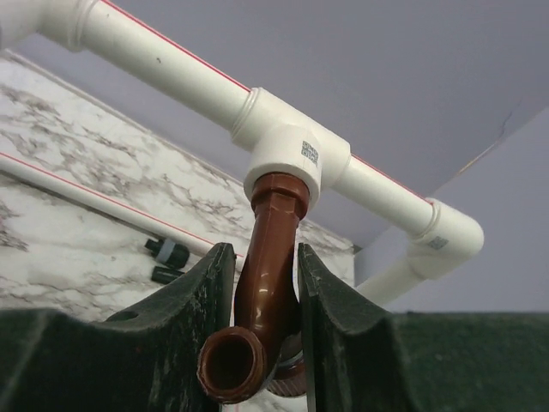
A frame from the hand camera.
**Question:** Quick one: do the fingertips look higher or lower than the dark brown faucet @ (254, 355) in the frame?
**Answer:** higher

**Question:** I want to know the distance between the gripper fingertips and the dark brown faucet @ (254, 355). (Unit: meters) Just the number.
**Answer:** 0.061

